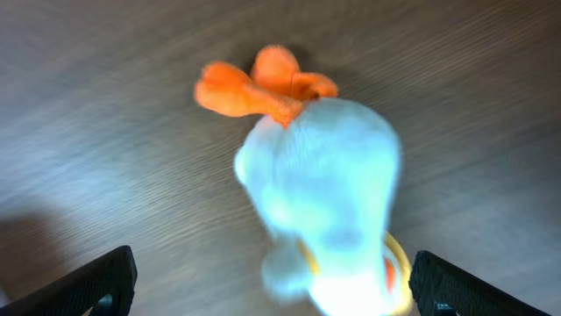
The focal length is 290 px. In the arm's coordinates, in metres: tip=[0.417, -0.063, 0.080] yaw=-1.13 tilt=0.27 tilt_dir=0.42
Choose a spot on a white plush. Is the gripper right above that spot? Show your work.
White plush: at (316, 168)
Spot straight below the gripper: (277, 219)
Gap right in the image ≈ 0.016 m
Gap up in the image ≈ 0.025 m
Image right, in the arm's axes = (cos(yaw), sin(yaw)) = (cos(-1.13), sin(-1.13)) = (0.427, -0.904)
Image up, in the arm's axes = (-sin(yaw), cos(yaw)) = (0.904, 0.427)
Move = gap right * image right + gap up * image up = 0.016 * (0.427, -0.904) + 0.025 * (0.904, 0.427) = (0.029, -0.004) m
Target = tip + move = (0.417, -0.063) + (0.029, -0.004) = (0.446, -0.067) m
Length of the move = sqrt(0.029^2 + (-0.004)^2) = 0.029 m
Lined up (within 0.02 m)? 0.029 >= 0.02, so no
